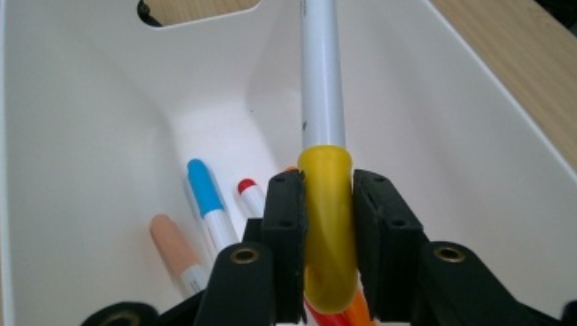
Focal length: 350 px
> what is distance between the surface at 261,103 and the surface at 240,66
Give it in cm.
3.8 cm.
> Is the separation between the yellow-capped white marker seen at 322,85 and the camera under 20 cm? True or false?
True.
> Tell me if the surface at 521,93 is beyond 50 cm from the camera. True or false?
False.
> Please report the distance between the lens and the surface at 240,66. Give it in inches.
11.2 in.
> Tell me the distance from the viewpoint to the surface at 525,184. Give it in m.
0.136 m.
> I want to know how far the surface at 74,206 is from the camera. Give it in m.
0.149 m.
